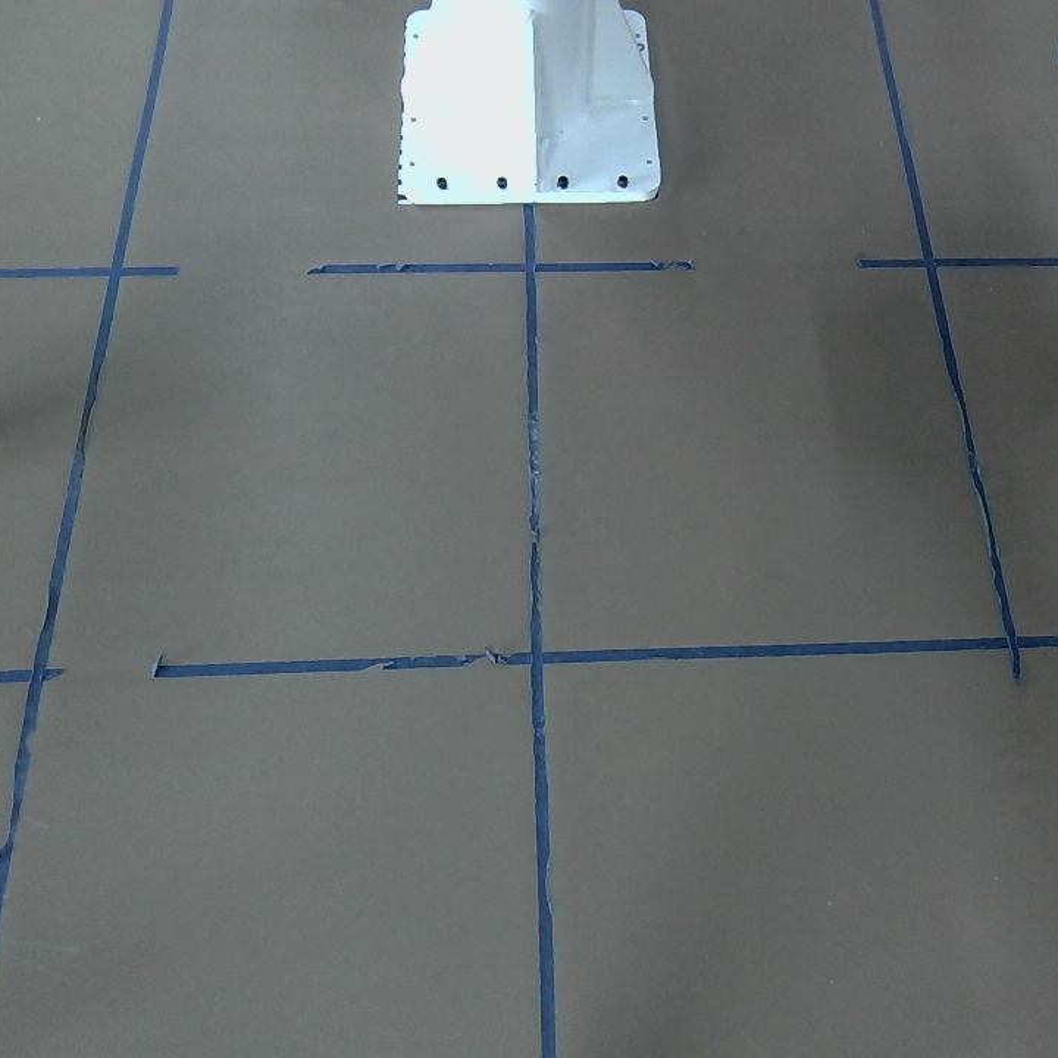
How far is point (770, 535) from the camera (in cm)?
88.8
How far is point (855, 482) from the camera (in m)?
0.913
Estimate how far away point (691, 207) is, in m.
1.030
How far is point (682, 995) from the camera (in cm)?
73.3
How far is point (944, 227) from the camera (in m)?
1.038
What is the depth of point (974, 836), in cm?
78.8
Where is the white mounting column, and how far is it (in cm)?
(504, 102), 100.4 cm
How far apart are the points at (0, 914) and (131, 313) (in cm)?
53.2
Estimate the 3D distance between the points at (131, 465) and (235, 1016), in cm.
46.1
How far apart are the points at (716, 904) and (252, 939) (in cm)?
34.2
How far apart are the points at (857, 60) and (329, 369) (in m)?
0.681
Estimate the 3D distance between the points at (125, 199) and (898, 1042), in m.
1.018
